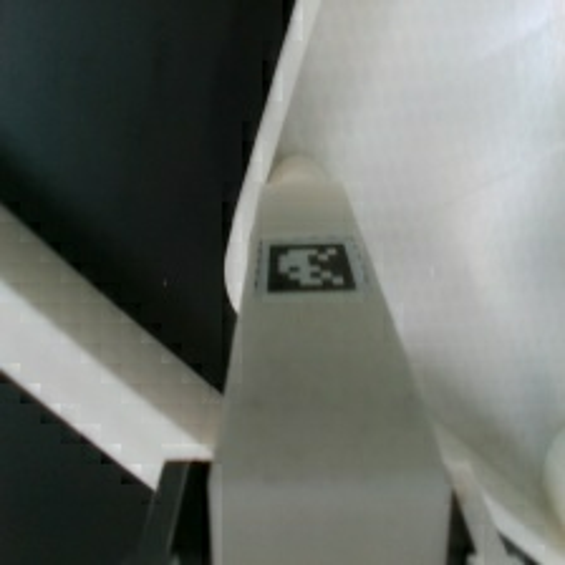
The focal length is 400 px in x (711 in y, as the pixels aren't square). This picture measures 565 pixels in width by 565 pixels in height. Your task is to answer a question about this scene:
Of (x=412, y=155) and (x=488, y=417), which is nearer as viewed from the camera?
(x=412, y=155)

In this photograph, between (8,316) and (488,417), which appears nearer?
(8,316)

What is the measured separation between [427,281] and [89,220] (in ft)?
0.507

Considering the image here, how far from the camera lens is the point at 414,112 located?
17.2cm

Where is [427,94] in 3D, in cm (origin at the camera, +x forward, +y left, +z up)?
(17.1, -6.0, 4.4)

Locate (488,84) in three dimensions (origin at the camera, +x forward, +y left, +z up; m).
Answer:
(0.170, -0.086, 0.046)

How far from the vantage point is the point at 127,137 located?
0.564 feet

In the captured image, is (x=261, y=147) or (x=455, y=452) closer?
(x=261, y=147)

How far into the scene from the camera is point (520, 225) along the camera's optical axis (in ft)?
0.599

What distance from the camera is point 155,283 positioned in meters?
0.184

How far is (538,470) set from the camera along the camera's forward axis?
207 mm

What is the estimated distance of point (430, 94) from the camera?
6.71 inches

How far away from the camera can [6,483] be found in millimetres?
202

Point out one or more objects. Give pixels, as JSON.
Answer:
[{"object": "held leg", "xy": [316, 417]}]

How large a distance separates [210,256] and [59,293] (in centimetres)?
6.3

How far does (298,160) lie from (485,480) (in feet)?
0.423

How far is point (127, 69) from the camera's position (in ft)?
0.548

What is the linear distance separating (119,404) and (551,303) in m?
0.197
